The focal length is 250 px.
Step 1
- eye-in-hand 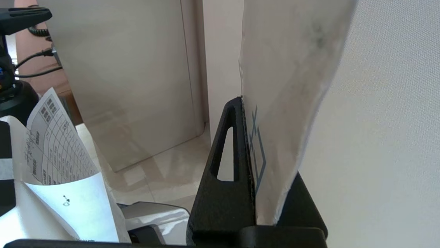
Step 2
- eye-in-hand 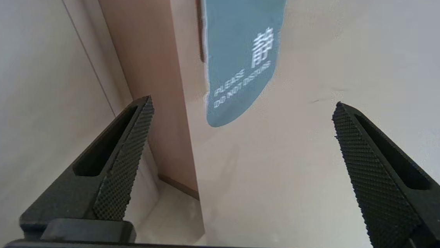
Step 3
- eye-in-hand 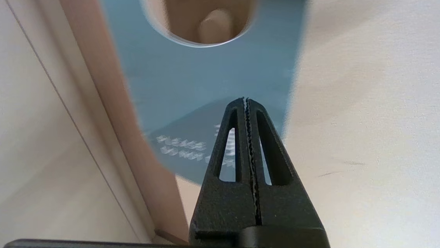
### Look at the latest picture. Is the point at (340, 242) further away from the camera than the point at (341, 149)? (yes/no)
yes

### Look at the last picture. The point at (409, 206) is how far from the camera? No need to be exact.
Close to 22 centimeters.

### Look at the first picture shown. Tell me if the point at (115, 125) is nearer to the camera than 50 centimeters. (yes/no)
no

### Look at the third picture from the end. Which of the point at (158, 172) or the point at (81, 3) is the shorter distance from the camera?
the point at (81, 3)

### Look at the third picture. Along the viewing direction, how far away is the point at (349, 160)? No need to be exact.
Roughly 22 centimeters.

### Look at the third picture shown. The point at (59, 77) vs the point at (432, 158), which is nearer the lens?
The point at (432, 158) is in front.

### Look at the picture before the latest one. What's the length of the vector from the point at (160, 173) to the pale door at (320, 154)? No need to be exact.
Roughly 82 centimeters.

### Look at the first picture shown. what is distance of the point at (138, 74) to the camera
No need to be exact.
Looks like 76 centimeters.

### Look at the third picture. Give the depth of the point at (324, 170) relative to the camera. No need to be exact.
Maybe 23 centimeters.

